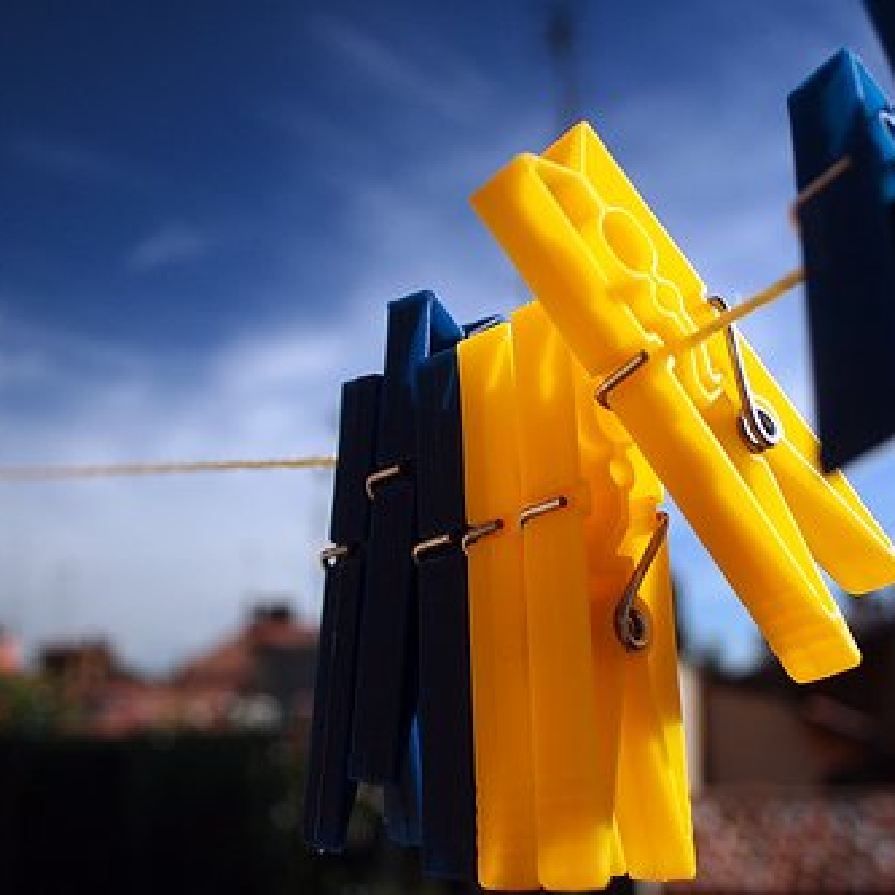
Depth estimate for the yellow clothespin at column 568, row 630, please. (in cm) 22.9 cm.
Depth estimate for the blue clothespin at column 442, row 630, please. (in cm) 24.4 cm.
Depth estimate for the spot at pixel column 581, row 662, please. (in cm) 22.8 cm.
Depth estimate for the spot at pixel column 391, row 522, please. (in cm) 25.9 cm.
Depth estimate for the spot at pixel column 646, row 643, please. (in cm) 23.5 cm.
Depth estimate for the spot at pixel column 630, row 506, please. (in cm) 24.2 cm.
